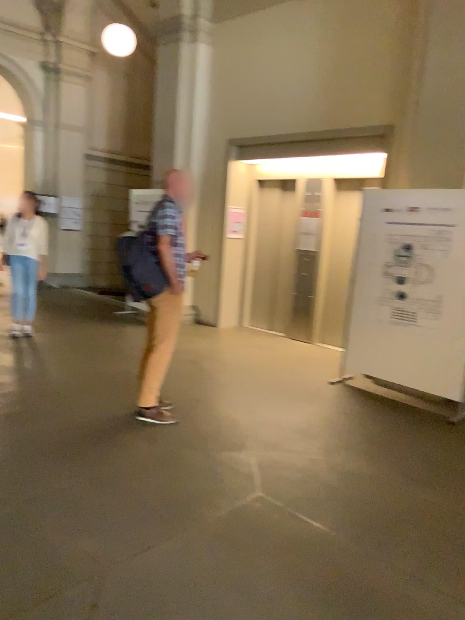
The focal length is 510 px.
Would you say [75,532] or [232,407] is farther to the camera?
[232,407]

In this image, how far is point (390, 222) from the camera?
4840 mm

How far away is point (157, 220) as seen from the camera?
3633 mm

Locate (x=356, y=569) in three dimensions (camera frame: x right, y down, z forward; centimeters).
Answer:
(55, 118, 231)

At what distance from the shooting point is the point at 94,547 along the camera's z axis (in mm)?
2326

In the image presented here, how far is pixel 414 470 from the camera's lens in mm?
3355

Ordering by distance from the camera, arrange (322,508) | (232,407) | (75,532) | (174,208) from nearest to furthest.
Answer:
(75,532) → (322,508) → (174,208) → (232,407)

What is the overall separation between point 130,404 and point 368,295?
2.45 metres

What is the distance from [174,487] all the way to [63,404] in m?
1.50

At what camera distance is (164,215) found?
3.66 m

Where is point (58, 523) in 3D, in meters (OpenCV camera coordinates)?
(-0.85, 1.04, 2.48)

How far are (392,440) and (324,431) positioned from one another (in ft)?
1.63

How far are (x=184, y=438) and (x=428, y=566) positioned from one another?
1758mm

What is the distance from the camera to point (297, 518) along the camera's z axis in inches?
106

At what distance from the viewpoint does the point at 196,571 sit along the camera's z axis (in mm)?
2225

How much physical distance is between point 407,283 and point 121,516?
3273 mm

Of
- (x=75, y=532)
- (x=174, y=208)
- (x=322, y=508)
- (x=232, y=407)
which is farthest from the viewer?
(x=232, y=407)

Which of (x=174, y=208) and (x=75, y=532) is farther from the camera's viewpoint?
(x=174, y=208)

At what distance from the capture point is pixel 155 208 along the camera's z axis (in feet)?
12.1

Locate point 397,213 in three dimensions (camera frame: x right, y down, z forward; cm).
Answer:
(152, -88, 477)

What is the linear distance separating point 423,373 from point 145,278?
2682 mm

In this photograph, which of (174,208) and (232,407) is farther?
(232,407)

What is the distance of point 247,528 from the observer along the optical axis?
2570 mm
